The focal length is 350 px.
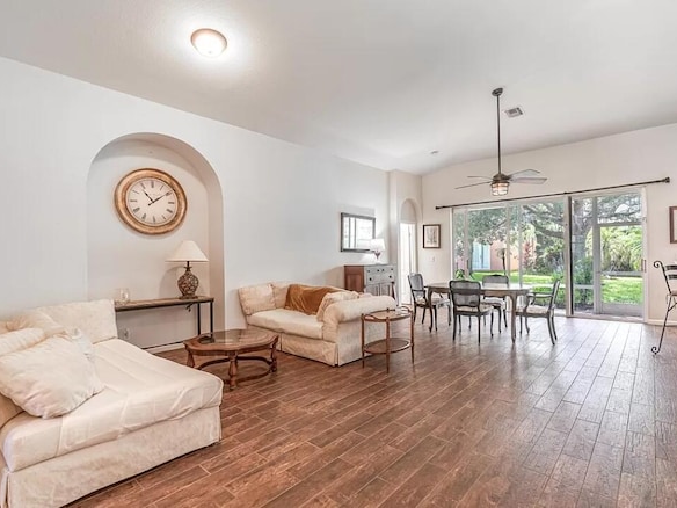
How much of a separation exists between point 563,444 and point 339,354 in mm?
2180

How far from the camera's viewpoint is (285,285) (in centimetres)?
535

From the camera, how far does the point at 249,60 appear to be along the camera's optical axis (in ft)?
12.1

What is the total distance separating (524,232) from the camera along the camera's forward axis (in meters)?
7.28

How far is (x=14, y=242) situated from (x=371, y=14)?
3895mm

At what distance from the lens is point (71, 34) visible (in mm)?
3122

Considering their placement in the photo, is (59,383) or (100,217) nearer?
(59,383)

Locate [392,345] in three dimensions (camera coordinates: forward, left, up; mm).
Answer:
(3949, -604, -1016)

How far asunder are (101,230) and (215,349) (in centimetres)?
229

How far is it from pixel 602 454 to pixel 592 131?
5.84 meters

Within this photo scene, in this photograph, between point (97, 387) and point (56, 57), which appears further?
point (56, 57)

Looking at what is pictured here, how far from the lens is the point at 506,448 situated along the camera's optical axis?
2221mm

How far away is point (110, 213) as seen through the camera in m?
4.26

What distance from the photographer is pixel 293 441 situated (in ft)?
7.74

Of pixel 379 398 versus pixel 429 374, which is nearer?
pixel 379 398

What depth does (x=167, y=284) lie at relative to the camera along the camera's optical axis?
15.5ft

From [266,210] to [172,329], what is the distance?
2.12 meters

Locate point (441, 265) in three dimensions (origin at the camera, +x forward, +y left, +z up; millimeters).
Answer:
(8389, -2441, -260)

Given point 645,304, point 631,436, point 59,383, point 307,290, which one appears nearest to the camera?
point 59,383

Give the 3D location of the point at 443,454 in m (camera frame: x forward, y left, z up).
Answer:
(2.17, -0.65, -1.23)

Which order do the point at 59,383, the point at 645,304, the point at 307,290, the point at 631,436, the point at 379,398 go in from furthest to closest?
the point at 645,304
the point at 307,290
the point at 379,398
the point at 631,436
the point at 59,383

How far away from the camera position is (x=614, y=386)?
3.20 m

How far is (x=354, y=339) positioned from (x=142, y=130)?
11.3 ft
